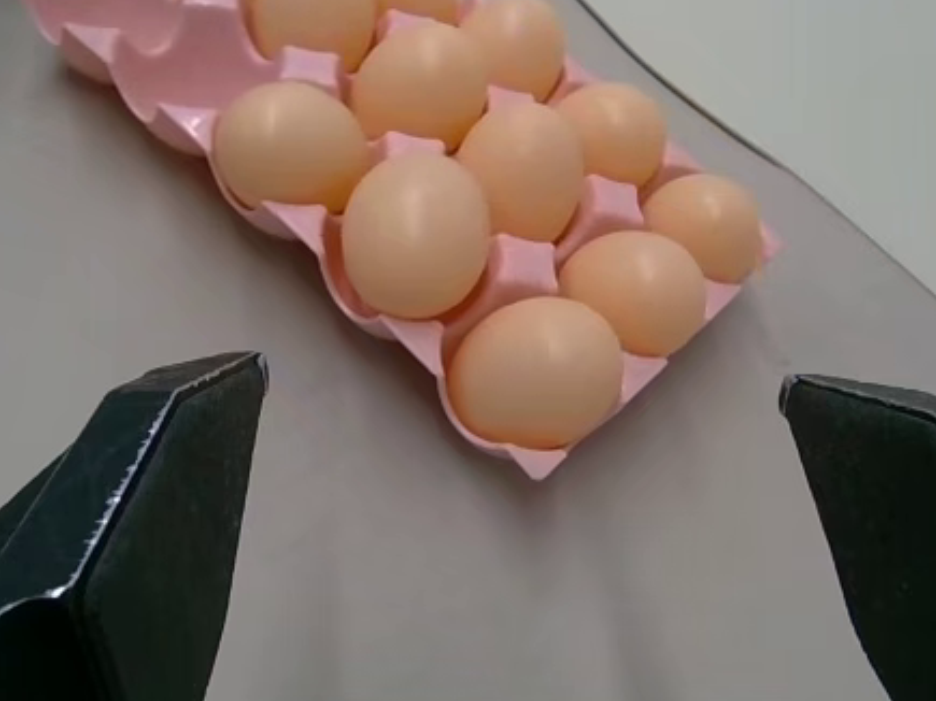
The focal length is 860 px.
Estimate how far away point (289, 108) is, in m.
0.229
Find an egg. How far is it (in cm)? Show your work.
Location: (536, 370)
Opposite edges: (448, 373), (620, 373)
Apparent span = 620 − 448 = 172 px
Physical span ≈ 4.3 cm
Distance = focal length × physical span / apparent span = 860 × 4.3 / 172 = 21.5 cm
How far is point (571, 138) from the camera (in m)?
0.254
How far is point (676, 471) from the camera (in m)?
0.248
